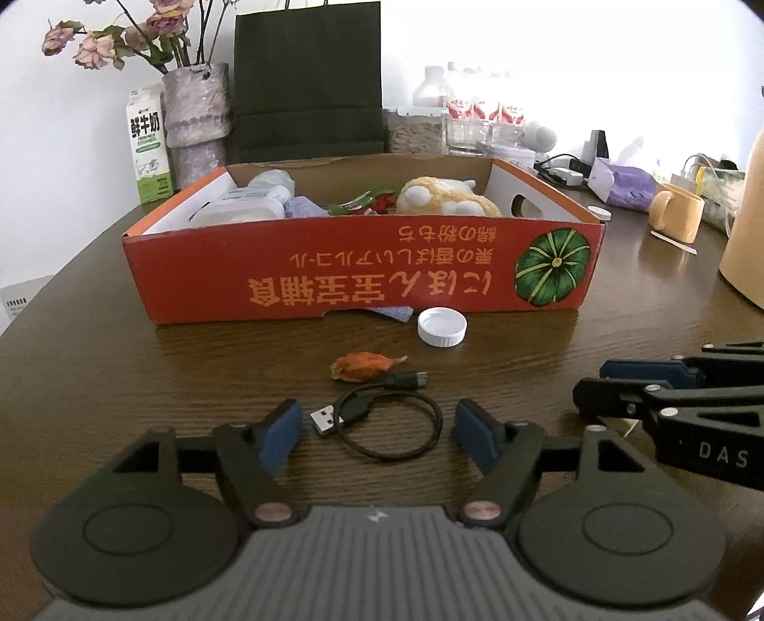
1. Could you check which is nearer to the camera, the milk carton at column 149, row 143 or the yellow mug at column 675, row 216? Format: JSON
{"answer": "yellow mug"}
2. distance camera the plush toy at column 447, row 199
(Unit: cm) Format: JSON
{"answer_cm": 30.1}
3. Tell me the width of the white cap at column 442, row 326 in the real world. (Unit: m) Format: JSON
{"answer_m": 0.031}
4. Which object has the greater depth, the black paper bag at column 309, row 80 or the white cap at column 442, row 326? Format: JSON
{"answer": "black paper bag"}
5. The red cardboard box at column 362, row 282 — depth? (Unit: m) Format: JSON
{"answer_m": 0.220}
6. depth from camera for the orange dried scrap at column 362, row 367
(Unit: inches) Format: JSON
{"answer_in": 7.3}
